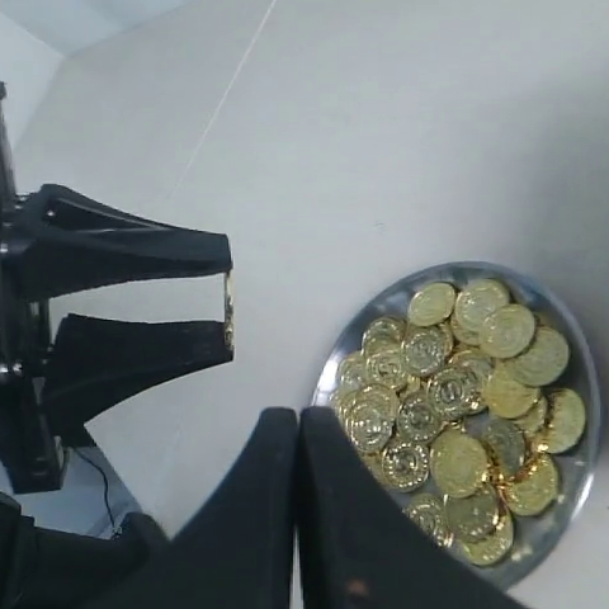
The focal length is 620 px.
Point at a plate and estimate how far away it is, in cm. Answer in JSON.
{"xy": [538, 536], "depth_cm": 31.0}
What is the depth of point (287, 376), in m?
0.517
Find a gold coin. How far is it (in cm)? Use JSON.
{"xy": [506, 330], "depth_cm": 36.2}
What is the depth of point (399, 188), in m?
0.519
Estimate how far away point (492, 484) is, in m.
0.336
